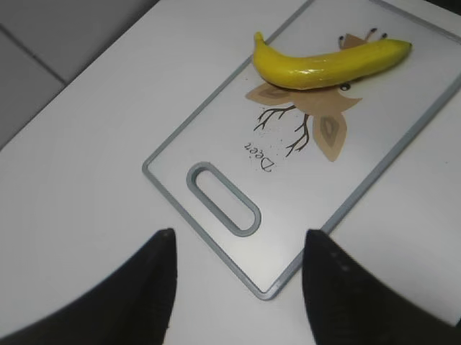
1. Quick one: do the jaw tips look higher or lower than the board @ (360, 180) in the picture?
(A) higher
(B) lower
(B) lower
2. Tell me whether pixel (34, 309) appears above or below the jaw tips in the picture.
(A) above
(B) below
(B) below
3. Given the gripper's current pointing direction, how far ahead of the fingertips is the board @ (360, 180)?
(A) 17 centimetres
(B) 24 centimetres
(B) 24 centimetres
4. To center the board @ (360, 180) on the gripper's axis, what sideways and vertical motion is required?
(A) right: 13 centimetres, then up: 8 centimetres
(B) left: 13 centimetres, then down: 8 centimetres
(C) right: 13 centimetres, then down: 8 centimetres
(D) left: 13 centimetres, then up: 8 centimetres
(C) right: 13 centimetres, then down: 8 centimetres
